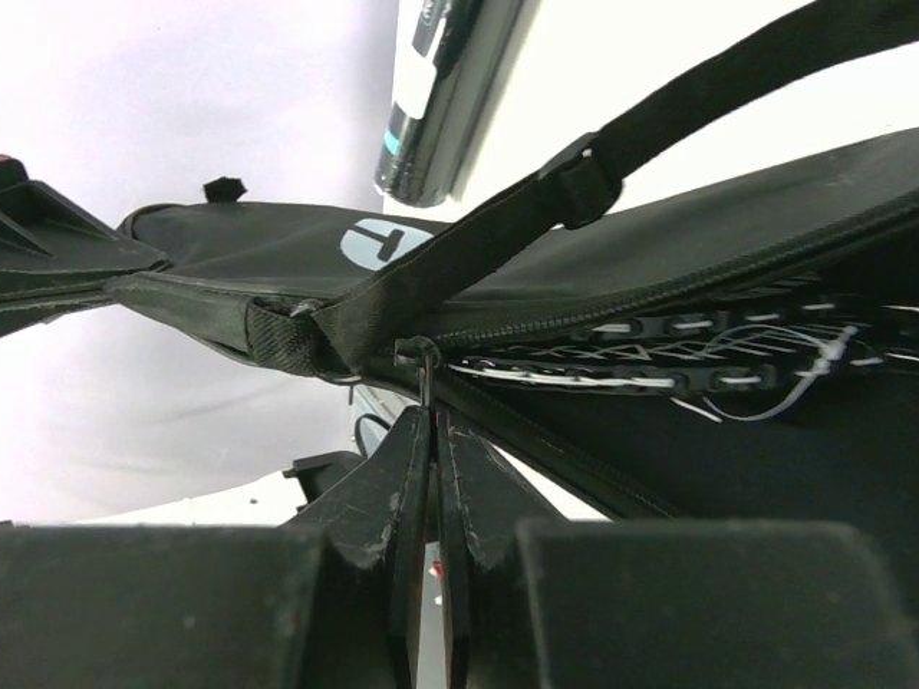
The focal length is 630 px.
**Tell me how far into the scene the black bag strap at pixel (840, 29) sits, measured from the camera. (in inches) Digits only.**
3.9

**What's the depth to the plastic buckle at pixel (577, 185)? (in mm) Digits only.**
122

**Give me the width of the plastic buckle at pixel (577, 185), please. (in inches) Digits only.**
0.5

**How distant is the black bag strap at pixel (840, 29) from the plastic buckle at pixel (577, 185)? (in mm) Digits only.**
48

